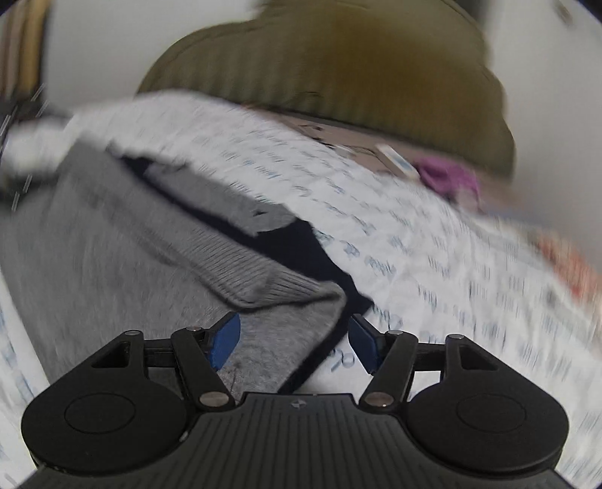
Prompt: Please verify whether the lens is less than 90 cm from the printed quilt near column 376, row 226. (Use "n/a" if it's out of view.)
Response: yes

